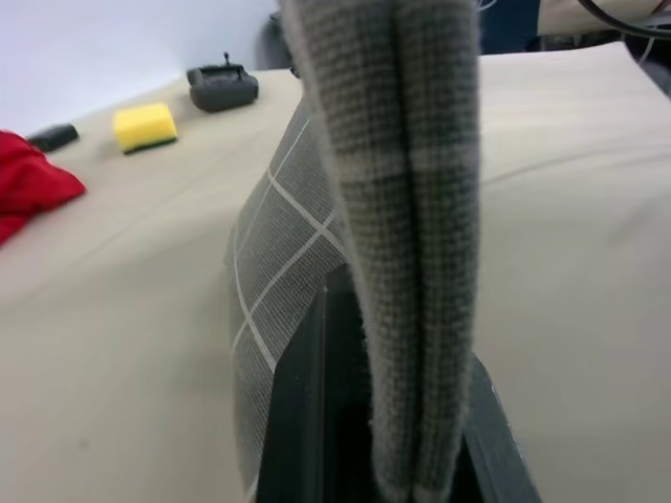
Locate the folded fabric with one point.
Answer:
(411,200)

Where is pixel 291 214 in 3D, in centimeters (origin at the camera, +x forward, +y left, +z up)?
(12.4, 1.3, 1.2)

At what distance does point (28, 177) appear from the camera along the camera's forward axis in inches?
14.00

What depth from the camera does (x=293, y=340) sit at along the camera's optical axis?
0.228ft

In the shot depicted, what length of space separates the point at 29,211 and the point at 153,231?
0.150 metres

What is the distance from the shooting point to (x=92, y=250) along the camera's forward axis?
28.9 centimetres

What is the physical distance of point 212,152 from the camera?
427 millimetres

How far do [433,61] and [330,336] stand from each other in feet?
0.137

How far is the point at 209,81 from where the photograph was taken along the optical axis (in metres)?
0.537

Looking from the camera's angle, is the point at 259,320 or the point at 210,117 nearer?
the point at 259,320

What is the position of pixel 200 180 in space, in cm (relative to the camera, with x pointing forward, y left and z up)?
(36.9, 12.0, 6.5)

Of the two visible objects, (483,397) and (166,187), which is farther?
(166,187)

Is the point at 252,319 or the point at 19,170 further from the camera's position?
the point at 19,170

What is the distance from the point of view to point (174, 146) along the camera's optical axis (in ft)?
1.519

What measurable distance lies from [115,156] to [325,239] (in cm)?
45.2

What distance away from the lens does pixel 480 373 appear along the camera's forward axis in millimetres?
68

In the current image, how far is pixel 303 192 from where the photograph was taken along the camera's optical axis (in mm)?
121

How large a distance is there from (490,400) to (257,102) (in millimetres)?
578
